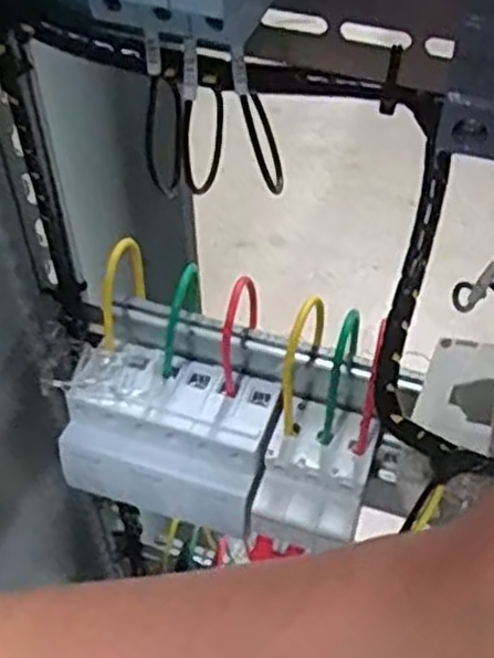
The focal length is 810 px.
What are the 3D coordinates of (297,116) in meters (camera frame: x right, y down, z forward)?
(0.119, -0.496, 1.871)

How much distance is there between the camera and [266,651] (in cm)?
24.9

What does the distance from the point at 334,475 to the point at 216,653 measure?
0.580 ft

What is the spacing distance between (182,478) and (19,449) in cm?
14.4

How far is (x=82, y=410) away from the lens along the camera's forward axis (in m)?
0.45

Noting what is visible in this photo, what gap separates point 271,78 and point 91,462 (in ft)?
0.79

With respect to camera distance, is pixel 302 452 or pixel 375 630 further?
pixel 302 452

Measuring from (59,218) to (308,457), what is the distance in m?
0.18

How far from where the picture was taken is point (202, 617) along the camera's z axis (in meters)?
0.27

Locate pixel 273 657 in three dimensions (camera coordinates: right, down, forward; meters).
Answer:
(0.008, 0.098, 0.248)

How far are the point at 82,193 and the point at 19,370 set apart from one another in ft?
0.39

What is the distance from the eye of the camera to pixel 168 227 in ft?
1.93

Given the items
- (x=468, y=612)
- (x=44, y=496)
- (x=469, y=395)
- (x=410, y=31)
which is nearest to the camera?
(x=468, y=612)

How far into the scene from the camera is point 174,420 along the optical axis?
436mm

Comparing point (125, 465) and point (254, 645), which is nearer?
point (254, 645)

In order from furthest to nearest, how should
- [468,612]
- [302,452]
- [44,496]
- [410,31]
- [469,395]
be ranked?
[44,496], [302,452], [469,395], [410,31], [468,612]

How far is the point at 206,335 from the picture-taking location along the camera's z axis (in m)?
0.46

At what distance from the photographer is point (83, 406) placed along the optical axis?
44.5 cm

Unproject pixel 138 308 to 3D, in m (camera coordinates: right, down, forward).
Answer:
(-0.061, -0.012, 0.465)

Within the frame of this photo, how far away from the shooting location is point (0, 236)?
17.67 inches

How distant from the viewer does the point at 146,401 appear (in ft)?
1.43

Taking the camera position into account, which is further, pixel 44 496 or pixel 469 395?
pixel 44 496

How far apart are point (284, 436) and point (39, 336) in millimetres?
162
